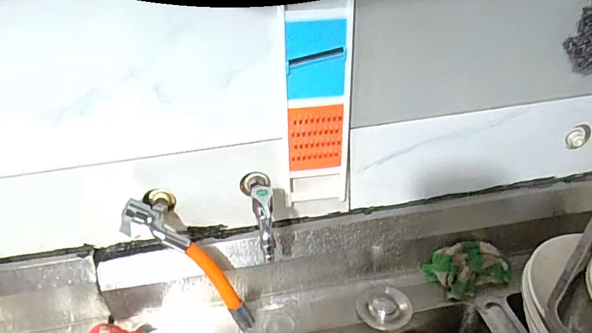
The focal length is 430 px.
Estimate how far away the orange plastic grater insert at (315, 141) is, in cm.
62.0
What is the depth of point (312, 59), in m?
0.563
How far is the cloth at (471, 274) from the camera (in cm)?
73.1
